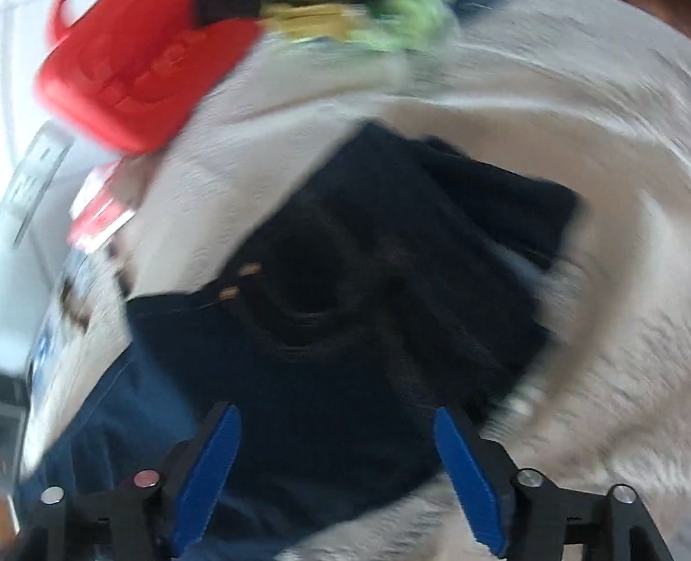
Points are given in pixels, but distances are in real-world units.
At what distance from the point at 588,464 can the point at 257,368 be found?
0.193 m

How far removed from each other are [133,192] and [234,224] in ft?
0.717

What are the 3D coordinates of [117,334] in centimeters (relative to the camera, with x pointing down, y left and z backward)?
(5.4, 25.1, -32.3)

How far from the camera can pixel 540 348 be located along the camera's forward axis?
0.151m

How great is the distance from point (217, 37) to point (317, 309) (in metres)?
0.397

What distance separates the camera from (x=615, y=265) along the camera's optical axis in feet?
0.477

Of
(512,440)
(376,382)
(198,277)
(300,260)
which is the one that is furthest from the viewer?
(198,277)

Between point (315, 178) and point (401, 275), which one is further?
point (315, 178)

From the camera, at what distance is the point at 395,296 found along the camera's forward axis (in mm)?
187

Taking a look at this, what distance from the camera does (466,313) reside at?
0.167m

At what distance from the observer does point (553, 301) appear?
157 millimetres

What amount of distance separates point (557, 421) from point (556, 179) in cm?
13.5

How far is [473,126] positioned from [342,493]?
0.241 metres

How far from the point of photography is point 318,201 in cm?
23.4

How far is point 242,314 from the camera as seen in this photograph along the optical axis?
227 mm

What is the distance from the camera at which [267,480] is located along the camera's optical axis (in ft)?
0.567

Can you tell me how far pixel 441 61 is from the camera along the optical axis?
246 millimetres

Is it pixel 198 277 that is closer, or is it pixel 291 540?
pixel 291 540

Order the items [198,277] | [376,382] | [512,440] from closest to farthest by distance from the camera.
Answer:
1. [512,440]
2. [376,382]
3. [198,277]

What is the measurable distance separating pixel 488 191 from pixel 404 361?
10.6 cm

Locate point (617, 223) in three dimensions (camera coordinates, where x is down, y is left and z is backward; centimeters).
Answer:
(-3.6, -15.2, -15.0)

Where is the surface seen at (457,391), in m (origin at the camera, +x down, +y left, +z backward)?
(0.053, -0.055, -0.158)

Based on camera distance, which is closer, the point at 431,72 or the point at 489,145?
the point at 489,145
